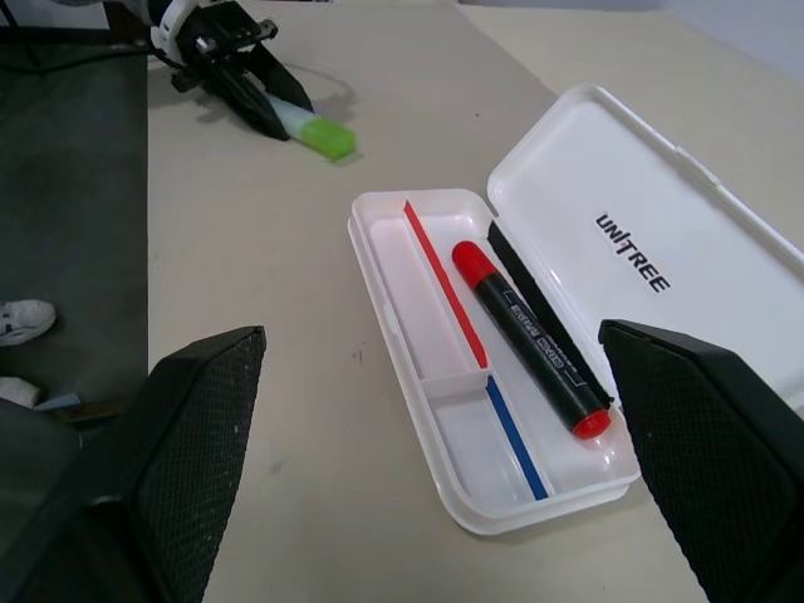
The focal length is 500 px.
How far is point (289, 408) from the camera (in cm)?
21.5
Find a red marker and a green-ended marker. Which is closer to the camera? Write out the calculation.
Red marker: at (573, 401), depth ~ 21.4 cm
Green-ended marker: at (314, 131), depth ~ 35.1 cm
Compare the depths: 21.4 < 35.1
Closer to the camera: red marker
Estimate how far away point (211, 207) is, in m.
0.301
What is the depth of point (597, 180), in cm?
25.2
